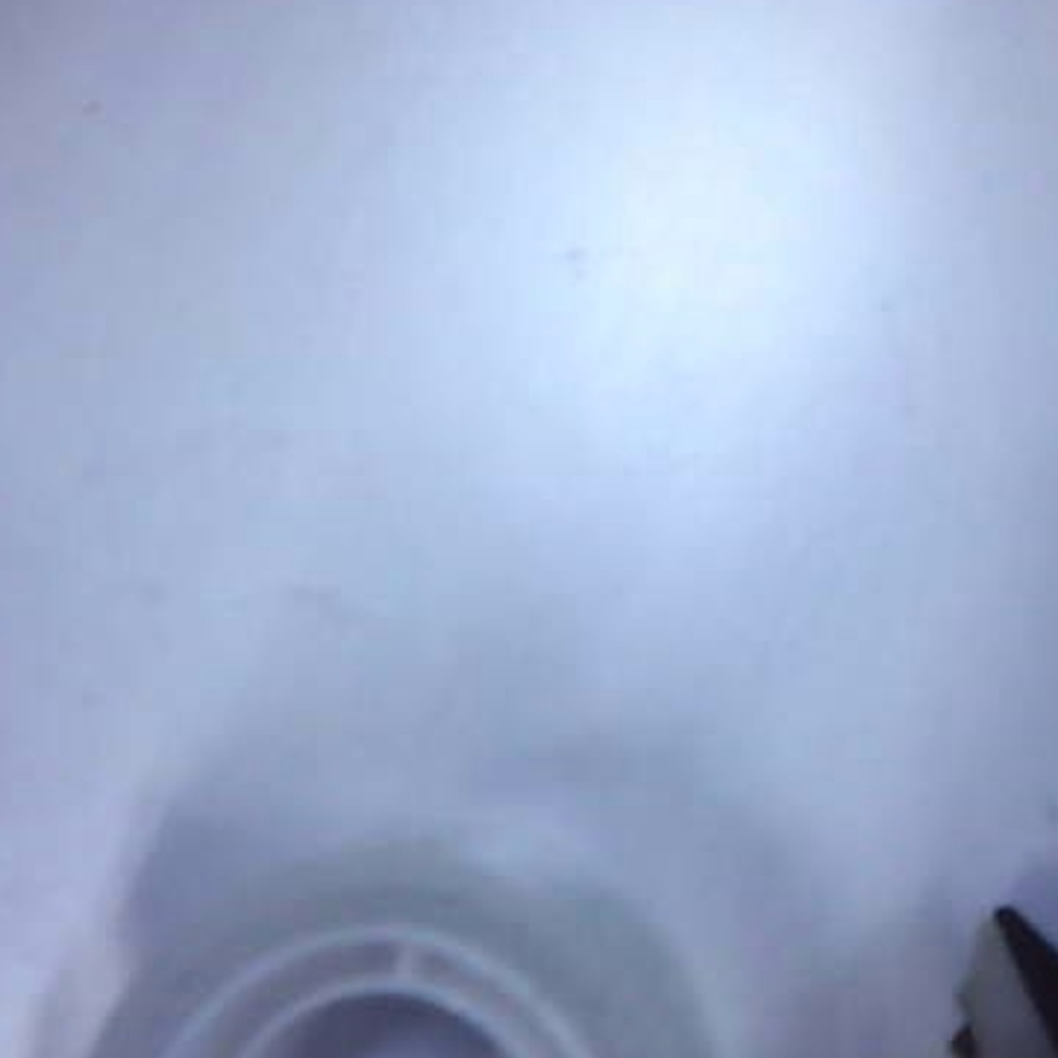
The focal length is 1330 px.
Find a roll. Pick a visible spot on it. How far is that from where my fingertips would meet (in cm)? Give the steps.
Where the fingertips would meet: at (467, 945), depth ≈ 9.6 cm
Roll: at (407, 1018), depth ≈ 10.6 cm
Forward = object depth − fingertip depth = 10.6 − 9.6 = 1.0 cm
Right of the fingertips ≈ -0.6 cm
Down from the fingertips ≈ 1.0 cm
Distance = √(forward² + right² + down²) = √(1.0² + (-0.6)² + 1.0²) = 1.5 cm
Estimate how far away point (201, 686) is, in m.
0.113
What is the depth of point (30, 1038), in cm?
11.1
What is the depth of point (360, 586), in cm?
11.3
